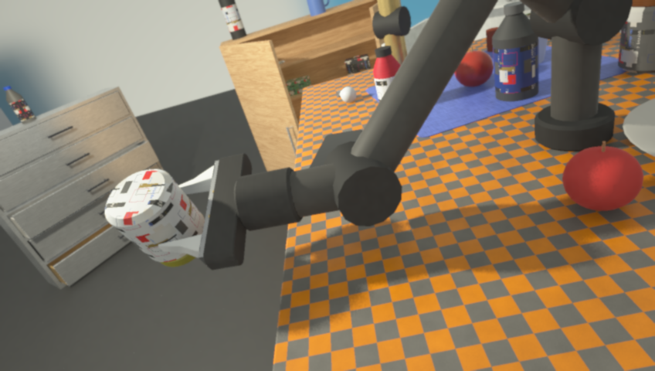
- How far from the camera would you say the bottle seen at (x=515, y=56) is?
- 61.9 centimeters
- Taking depth into account, what's the distance between the spot at pixel (x=535, y=5) and the bulb seen at (x=347, y=94)?
- 48.5 centimeters
- Of the spot at pixel (x=163, y=267) and the spot at pixel (x=481, y=44), which one is farther from the camera?
- the spot at pixel (x=163, y=267)
- I want to know how far the bulb seen at (x=347, y=94) is from the camera.
- 87.0 centimeters
- Calculate the distance from the jar seen at (x=154, y=214) to the bottle seen at (x=515, y=56).
- 57.8 centimeters
- Along the viewing direction, how far away is the jar seen at (x=154, y=214)?
- 39.0 centimeters
- Check whether the distance from the camera to the spot at pixel (x=316, y=161) exceeds 30 centimeters. (yes/no)
- yes
- how far away is the spot at pixel (x=648, y=336) from the camera in this shot
- 27.1 centimeters
